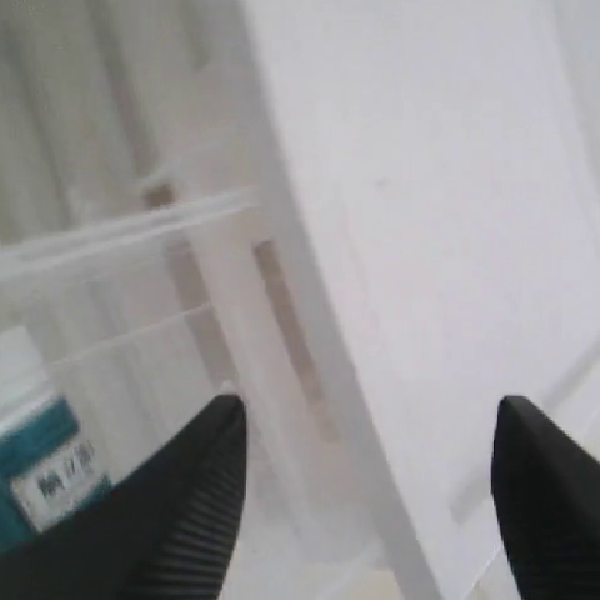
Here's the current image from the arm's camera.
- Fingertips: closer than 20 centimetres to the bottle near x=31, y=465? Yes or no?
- yes
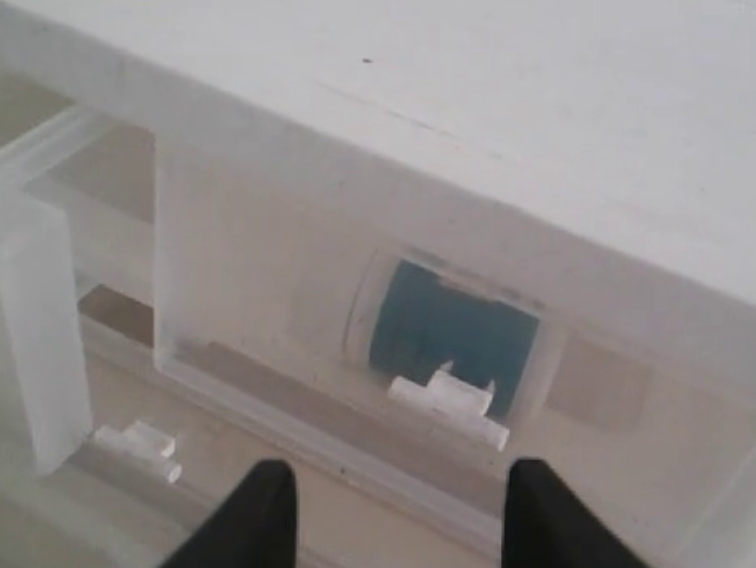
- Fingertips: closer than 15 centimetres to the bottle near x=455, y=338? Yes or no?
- yes
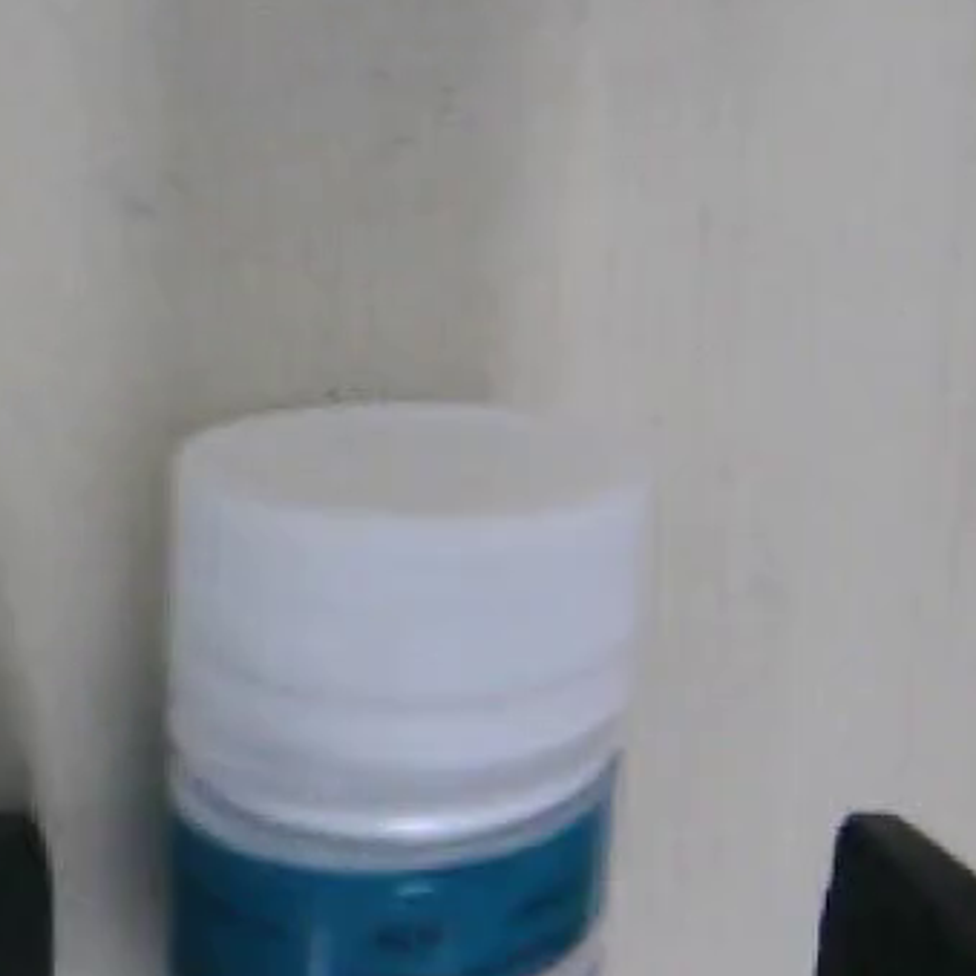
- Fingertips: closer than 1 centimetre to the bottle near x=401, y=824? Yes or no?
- no
